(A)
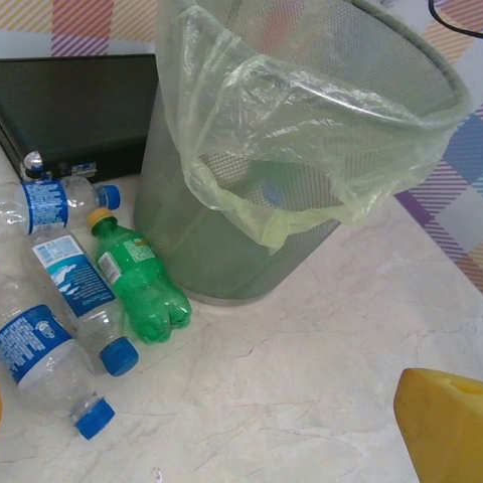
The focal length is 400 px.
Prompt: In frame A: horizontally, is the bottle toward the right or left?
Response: left

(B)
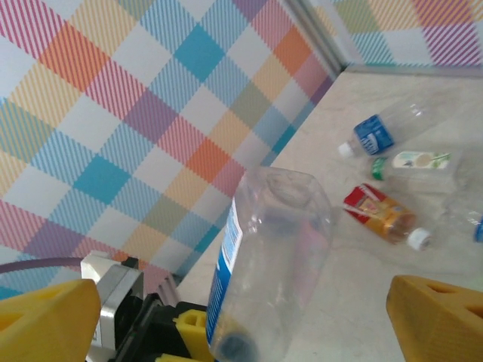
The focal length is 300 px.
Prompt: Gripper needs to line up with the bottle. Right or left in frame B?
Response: right

